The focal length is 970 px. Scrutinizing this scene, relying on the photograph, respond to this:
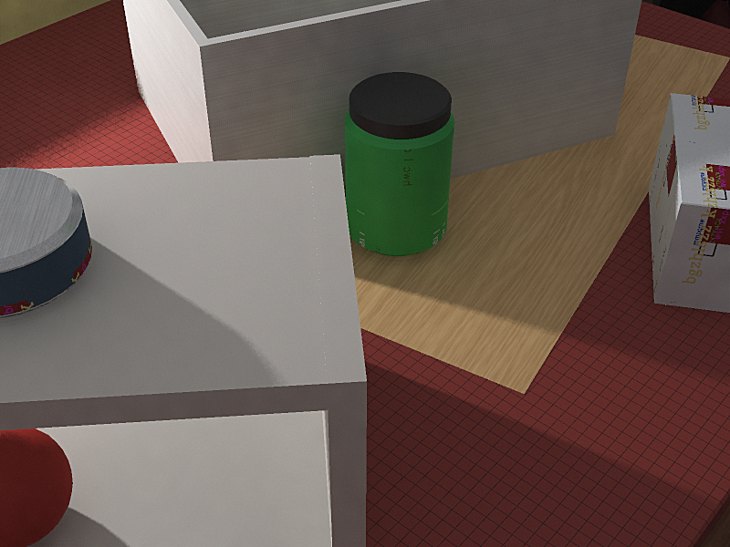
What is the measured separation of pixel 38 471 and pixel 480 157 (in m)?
0.47

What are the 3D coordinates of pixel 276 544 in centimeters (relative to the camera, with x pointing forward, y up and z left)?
(53.9, -15.1, 5.0)

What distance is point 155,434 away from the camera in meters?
0.60

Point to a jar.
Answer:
[398,162]

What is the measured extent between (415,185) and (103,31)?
50.8 cm

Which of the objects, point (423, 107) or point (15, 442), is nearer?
point (15, 442)

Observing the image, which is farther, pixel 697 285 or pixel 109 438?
pixel 697 285

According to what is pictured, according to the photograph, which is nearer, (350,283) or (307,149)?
(350,283)

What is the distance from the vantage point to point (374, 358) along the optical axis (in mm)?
674

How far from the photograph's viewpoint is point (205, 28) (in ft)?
3.06

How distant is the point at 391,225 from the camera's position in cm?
73.3

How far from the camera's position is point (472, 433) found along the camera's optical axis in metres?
0.62

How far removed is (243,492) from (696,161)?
0.40 m

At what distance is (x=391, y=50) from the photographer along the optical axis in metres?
0.73

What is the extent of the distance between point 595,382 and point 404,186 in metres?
0.20

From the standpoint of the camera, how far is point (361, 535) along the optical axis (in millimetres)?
509

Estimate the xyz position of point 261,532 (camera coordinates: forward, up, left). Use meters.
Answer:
(0.545, -0.146, 0.058)

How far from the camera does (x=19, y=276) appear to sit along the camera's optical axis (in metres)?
0.45
